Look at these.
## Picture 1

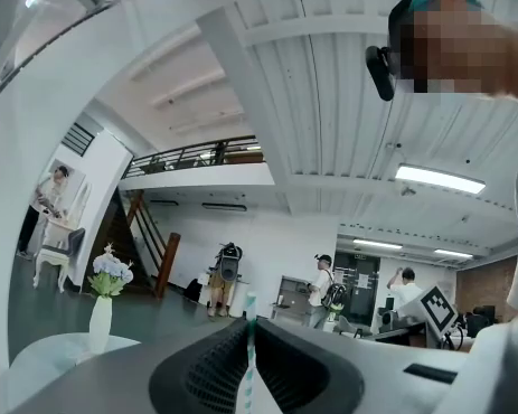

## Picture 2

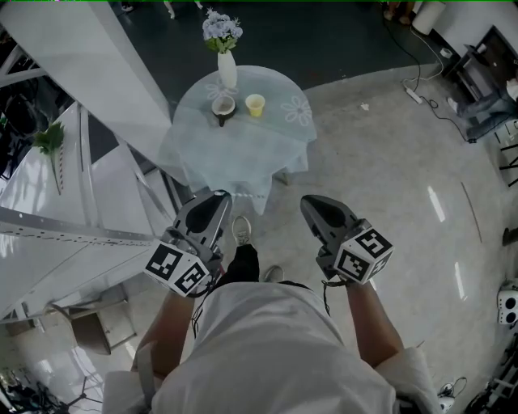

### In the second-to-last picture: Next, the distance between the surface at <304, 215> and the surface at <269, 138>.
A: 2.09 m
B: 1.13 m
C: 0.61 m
A

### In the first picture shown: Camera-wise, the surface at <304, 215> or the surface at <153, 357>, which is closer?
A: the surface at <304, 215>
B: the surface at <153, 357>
B

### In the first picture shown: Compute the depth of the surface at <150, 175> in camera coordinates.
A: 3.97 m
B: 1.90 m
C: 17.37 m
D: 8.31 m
A

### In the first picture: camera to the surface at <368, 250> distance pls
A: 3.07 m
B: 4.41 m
B

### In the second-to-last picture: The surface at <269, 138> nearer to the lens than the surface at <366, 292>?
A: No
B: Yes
B

